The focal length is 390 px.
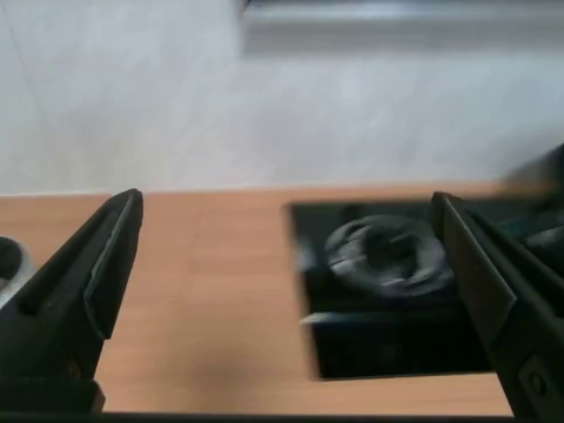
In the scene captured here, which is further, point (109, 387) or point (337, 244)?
point (337, 244)

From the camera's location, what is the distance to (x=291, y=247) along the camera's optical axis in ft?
2.481

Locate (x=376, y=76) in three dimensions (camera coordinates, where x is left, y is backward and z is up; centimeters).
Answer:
(-18.3, -75.7, 26.3)

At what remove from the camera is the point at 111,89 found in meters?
0.728

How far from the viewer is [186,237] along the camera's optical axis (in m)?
0.774

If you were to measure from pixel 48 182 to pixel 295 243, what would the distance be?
56.7 cm

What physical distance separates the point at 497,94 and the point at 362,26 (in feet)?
1.063

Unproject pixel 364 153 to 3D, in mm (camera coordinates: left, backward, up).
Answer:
(-180, -854, 128)

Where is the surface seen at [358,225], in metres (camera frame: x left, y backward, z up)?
(-0.154, -0.788, -0.027)

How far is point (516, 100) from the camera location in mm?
807

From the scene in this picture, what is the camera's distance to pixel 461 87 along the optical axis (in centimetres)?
78.5

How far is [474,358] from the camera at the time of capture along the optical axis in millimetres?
562

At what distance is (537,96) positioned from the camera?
0.804 m

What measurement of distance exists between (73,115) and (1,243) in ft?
1.317

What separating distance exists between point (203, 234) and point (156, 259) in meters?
0.110

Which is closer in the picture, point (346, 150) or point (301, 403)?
point (301, 403)

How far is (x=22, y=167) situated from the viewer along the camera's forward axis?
801 mm

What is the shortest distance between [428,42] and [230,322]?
0.618 metres

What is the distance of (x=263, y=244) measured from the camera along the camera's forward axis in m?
0.764

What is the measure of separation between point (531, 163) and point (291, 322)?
0.695m
